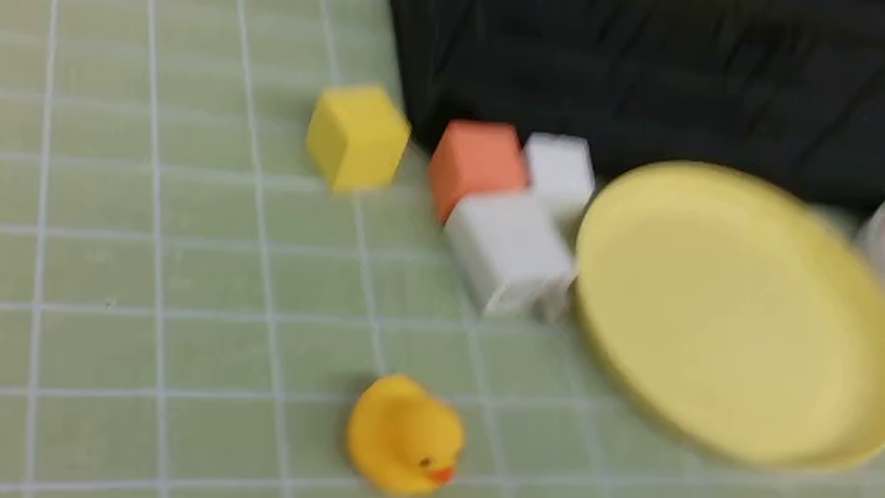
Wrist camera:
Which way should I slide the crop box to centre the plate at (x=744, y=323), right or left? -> Right
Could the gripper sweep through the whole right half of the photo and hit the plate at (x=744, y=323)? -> Yes
